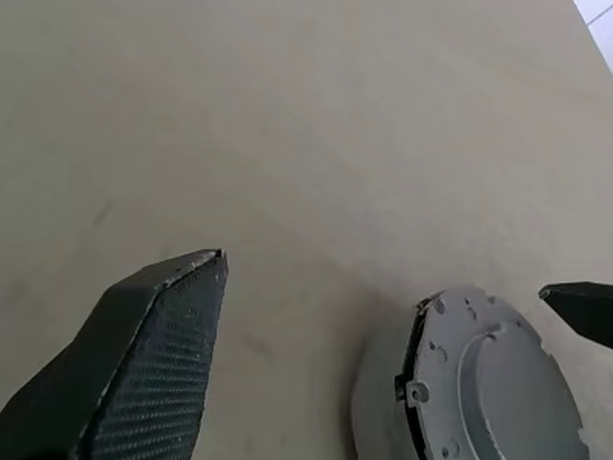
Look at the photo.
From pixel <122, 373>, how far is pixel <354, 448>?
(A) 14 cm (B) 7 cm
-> A
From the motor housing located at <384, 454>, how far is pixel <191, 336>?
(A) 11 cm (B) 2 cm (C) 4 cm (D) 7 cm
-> A
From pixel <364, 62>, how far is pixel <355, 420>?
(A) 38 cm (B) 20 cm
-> B
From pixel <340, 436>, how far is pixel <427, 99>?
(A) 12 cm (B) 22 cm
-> B
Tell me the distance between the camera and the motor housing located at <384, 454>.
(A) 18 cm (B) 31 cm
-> A
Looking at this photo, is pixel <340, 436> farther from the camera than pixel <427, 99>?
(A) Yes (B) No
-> B
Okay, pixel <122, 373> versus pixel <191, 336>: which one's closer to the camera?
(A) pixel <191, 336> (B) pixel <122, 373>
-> B
